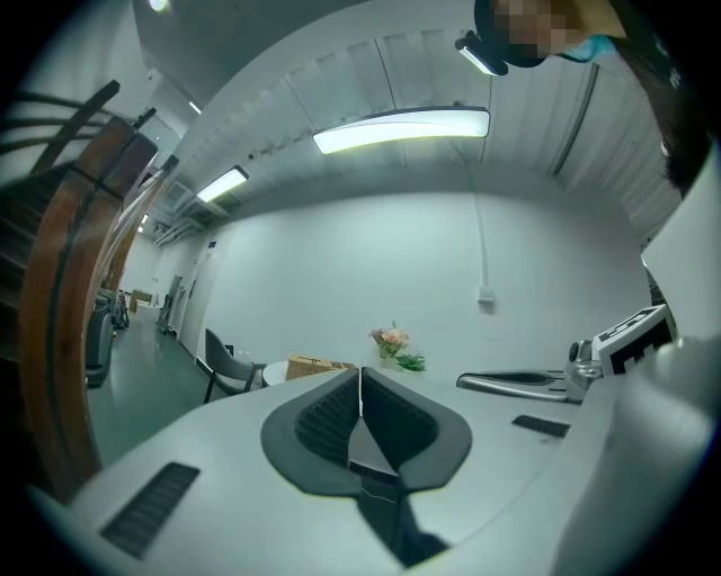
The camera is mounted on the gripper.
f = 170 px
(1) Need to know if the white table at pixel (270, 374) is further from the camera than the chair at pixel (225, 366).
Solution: no
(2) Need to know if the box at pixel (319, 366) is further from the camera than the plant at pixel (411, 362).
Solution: no
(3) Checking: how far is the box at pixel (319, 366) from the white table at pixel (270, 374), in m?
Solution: 0.236
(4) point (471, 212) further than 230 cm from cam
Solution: no
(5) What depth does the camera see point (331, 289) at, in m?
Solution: 1.356
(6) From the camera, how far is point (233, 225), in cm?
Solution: 239.1
